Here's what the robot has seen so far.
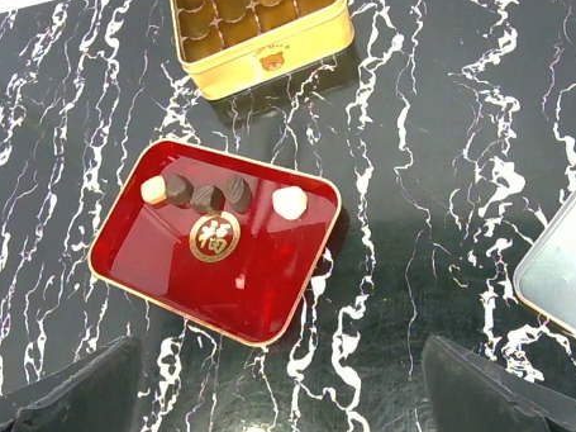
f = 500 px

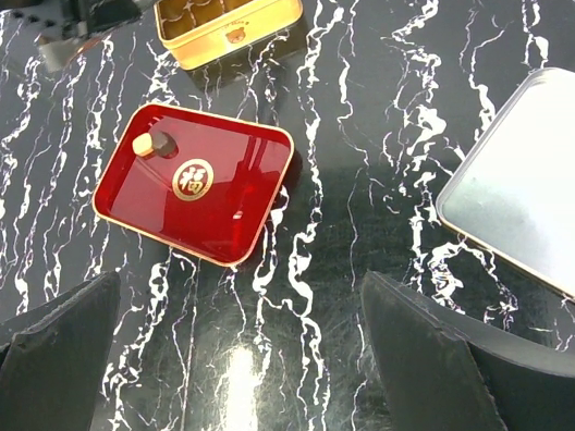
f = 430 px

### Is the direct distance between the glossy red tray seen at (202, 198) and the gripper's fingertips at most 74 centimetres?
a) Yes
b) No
a

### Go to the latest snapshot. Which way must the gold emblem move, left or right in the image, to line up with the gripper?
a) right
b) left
a

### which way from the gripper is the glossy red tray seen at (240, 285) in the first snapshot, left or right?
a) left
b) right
a

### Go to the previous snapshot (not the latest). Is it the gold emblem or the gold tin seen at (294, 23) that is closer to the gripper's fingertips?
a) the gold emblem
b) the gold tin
a

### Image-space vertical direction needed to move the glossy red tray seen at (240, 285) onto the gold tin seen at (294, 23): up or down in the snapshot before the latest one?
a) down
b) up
b

